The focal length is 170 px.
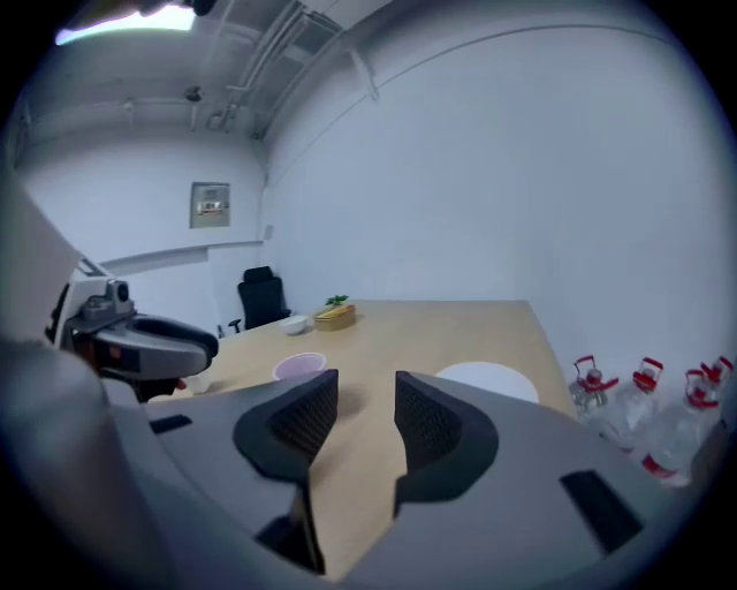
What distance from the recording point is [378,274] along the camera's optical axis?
3.339 feet

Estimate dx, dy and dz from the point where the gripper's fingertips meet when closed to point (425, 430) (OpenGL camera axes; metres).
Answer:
(0.036, -0.019, 0.035)

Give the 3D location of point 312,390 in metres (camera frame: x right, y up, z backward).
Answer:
(-0.026, -0.048, -0.073)

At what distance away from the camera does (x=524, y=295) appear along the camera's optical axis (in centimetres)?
55.1

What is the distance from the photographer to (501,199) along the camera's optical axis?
54.9 cm

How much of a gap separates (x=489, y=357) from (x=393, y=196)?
0.864 metres

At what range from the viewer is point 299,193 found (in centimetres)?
143.9

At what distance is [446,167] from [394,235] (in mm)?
422

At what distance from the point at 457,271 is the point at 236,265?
88.46 inches

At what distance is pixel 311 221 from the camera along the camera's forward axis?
4.529 feet

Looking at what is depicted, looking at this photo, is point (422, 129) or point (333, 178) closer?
point (422, 129)

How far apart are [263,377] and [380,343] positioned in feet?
0.957

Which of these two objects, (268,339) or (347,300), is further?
(347,300)

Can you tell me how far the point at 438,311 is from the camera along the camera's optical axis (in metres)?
0.615

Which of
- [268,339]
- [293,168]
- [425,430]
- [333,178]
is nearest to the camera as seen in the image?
[425,430]

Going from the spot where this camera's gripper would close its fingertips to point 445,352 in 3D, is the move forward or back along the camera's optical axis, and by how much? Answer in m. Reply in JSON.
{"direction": "forward", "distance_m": 0.232}

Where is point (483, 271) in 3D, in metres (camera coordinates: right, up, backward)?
(0.487, 0.071, -0.653)

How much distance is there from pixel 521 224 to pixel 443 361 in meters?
0.630

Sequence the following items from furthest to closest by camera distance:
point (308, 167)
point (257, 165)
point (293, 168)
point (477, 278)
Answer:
point (257, 165) > point (293, 168) > point (308, 167) > point (477, 278)

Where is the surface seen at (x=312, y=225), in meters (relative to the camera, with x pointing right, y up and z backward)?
(-0.460, 0.528, -1.370)

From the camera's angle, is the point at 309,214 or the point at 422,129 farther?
the point at 309,214

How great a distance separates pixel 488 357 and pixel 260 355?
564 millimetres

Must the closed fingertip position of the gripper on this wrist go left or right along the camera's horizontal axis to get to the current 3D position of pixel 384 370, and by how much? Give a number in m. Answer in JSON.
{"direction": "right", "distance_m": 0.039}

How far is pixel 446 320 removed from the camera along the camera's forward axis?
510mm

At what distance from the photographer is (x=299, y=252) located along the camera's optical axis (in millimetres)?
1567

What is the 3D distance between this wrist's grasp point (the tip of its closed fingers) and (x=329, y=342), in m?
0.410

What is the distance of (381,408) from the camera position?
0.220 m
